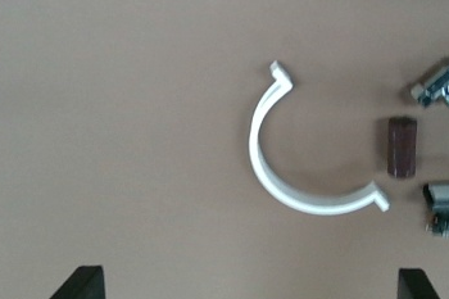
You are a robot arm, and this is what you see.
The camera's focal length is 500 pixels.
- If this photo were flipped top-to-bottom, would the white curved clip at (280, 187) be to the left or right of the metal fitting at (440, 82)?
- Left
- For someone facing the camera, would it be right to tell them the white curved clip at (280, 187) is on their right compared to the metal fitting at (440, 82)?
- Yes
- Would the small brown block at (400, 145) sit on the right once the photo is rotated through 180 degrees?
- No
- Which direction in the camera image, left or right, would you advise sending the gripper so it ends up nearer the small brown block at (400, 145)?
- Right
